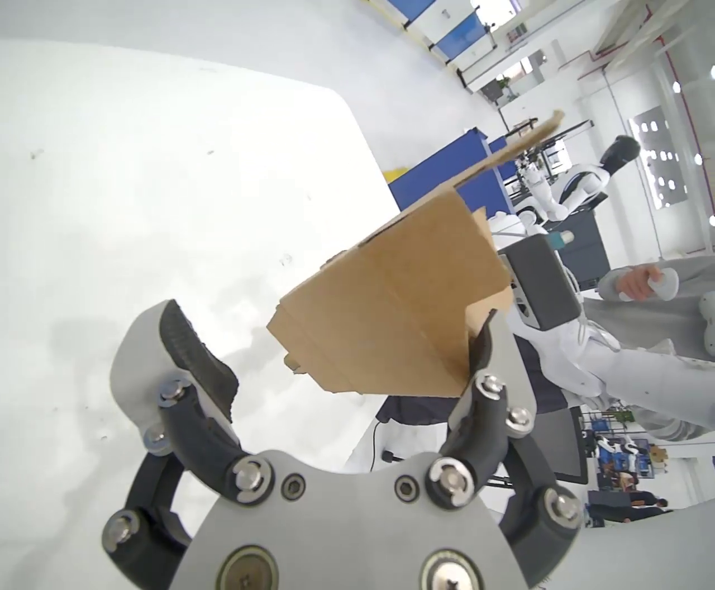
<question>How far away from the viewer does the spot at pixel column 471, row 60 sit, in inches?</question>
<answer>193.5 in</answer>
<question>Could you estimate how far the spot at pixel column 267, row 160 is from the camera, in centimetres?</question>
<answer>40.5 cm</answer>
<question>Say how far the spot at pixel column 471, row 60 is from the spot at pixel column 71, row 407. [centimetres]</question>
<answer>722.2 cm</answer>
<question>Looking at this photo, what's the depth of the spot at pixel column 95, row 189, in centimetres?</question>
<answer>23.7 cm</answer>
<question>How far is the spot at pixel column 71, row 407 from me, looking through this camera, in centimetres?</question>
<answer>19.2 cm</answer>
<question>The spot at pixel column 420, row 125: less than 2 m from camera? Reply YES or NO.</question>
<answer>NO</answer>
